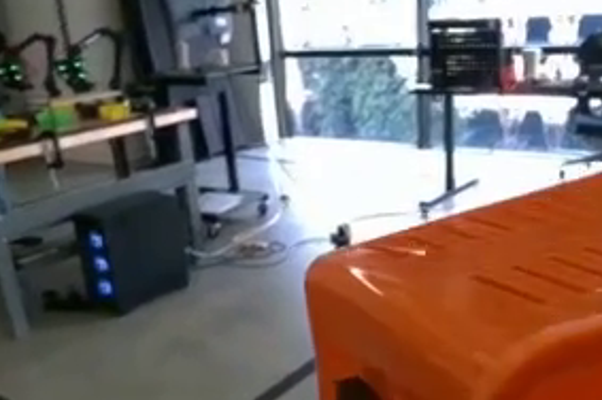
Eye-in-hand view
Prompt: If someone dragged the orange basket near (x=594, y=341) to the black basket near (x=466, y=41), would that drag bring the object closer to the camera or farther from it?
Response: Farther

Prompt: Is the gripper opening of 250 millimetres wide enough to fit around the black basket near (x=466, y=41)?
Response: No

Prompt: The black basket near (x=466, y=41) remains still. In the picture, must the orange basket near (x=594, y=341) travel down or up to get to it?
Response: Up

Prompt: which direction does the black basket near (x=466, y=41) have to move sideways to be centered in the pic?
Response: Left

